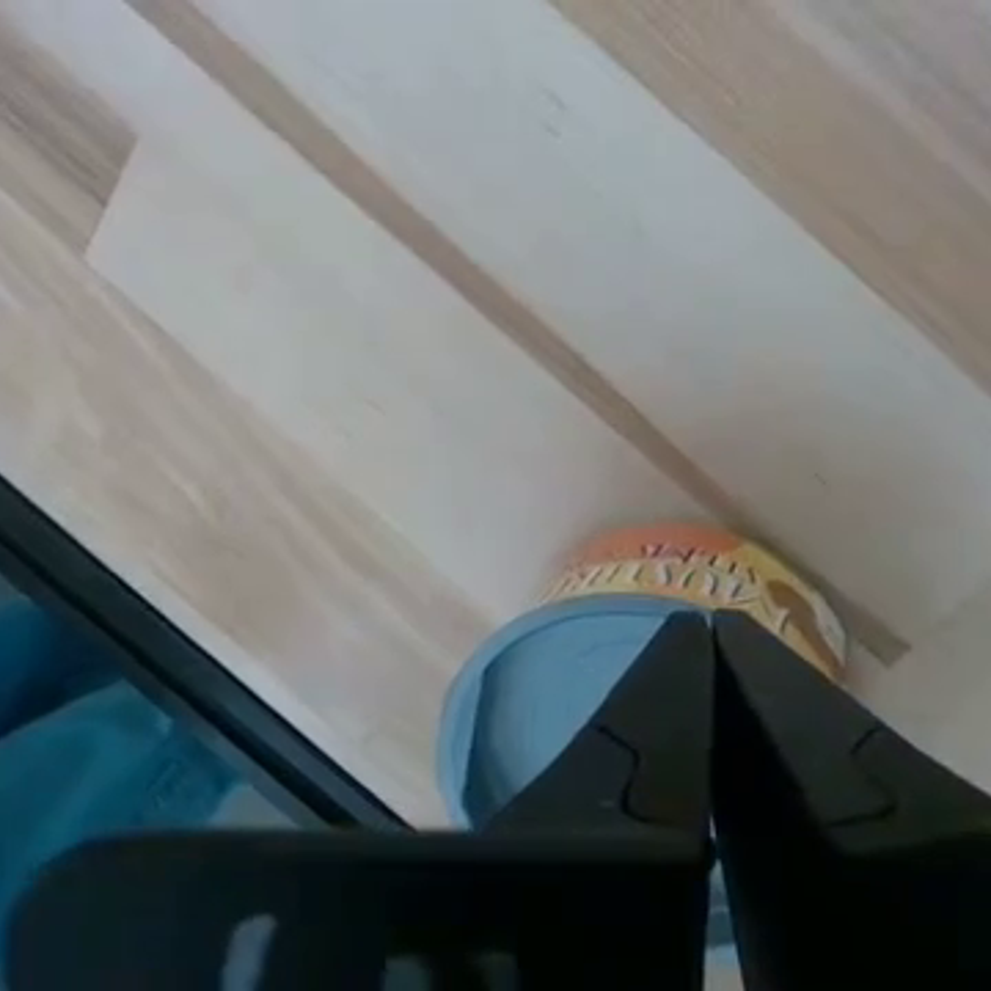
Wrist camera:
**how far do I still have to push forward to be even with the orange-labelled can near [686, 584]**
1.2 in

